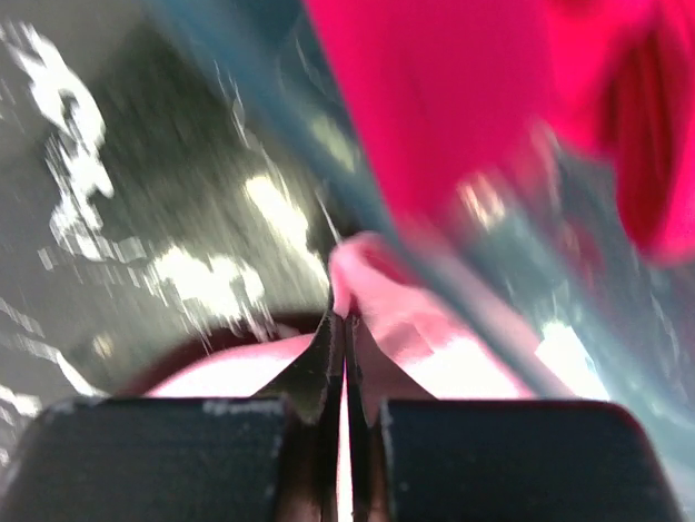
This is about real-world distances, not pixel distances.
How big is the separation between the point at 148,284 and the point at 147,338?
2.7cm

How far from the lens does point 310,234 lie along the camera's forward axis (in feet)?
0.453

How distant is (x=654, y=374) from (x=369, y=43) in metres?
0.155

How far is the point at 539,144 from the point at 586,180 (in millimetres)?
19

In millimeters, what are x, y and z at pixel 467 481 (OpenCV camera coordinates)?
(8, 15, 30)

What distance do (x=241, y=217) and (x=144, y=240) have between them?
0.036m

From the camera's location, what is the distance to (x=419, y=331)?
15.2 centimetres

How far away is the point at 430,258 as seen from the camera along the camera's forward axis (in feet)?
0.456

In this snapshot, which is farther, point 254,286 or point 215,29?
point 254,286

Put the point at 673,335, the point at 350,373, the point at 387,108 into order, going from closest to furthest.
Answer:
1. the point at 350,373
2. the point at 387,108
3. the point at 673,335

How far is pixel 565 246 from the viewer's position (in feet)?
0.439

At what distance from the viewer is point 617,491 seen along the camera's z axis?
2.9cm

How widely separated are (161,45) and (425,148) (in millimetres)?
73

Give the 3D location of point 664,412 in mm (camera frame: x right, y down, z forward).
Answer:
(126, 60, 170)

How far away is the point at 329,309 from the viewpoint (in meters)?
0.153

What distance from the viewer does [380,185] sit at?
127mm

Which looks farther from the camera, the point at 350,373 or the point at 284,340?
the point at 284,340

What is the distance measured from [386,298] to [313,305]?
0.086 ft

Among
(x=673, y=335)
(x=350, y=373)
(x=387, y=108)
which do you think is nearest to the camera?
(x=350, y=373)

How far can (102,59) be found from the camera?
0.114 m

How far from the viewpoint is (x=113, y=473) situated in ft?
0.100

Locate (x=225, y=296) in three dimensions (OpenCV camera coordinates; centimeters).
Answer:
(-4.3, 1.3, 15.4)

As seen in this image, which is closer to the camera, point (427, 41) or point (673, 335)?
point (427, 41)
